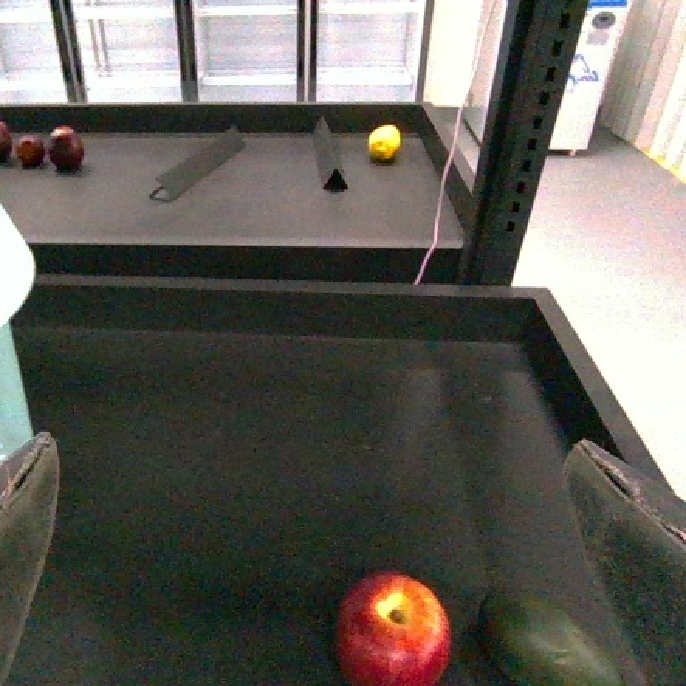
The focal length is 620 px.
**Question:** How far are the pincers' tips from the apple? Measure in mm. Format: JSON
**Answer:** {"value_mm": 384}

